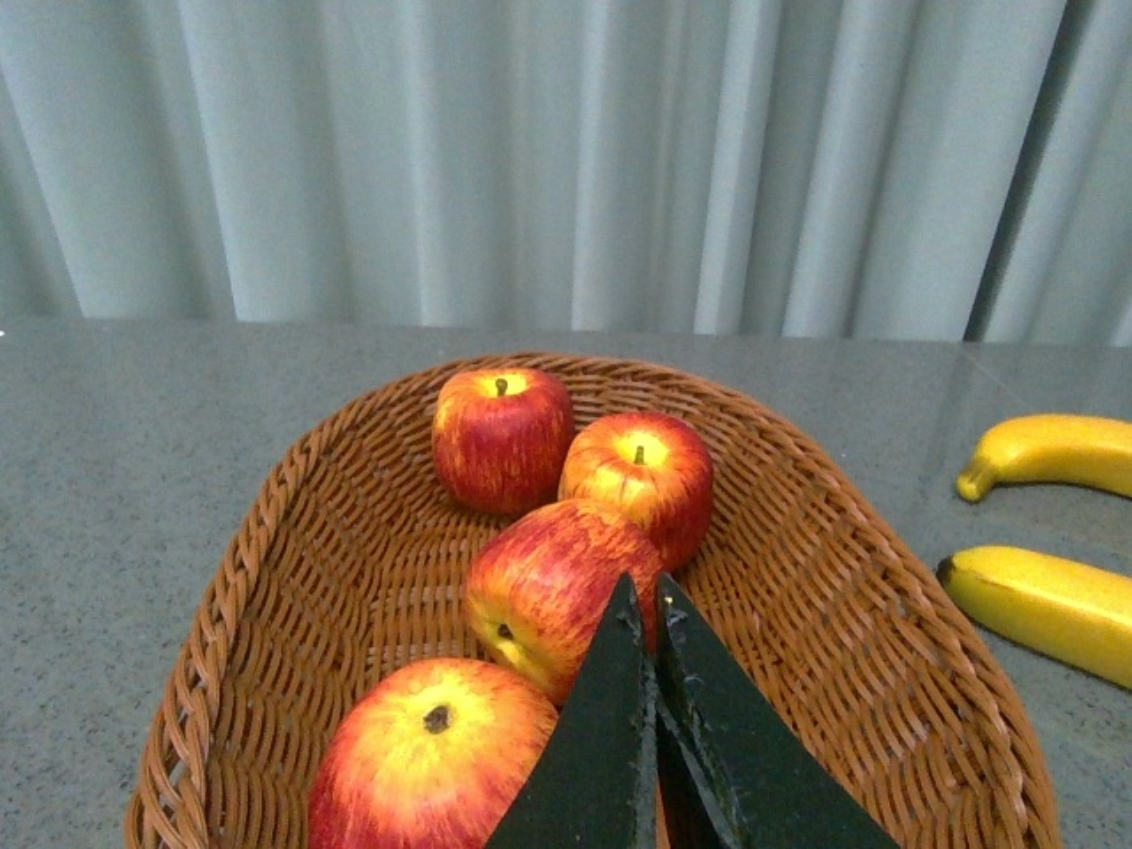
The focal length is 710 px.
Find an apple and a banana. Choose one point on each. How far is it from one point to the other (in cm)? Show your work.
Apple: pixel (642, 460), depth ≈ 29.6 cm
Banana: pixel (1067, 609), depth ≈ 28.3 cm
Gap across the image ≈ 18.1 cm
Depth gap = 29.6 − 28.3 = 1.3 cm
Straight-line distance = √(gap across the image² + depth gap²) = √(18.1² + 1.3²) = 18.1 cm
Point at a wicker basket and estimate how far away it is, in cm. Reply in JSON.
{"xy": [336, 584], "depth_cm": 28.8}
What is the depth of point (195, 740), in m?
0.181
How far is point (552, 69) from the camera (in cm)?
55.2
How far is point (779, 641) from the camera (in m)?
0.282
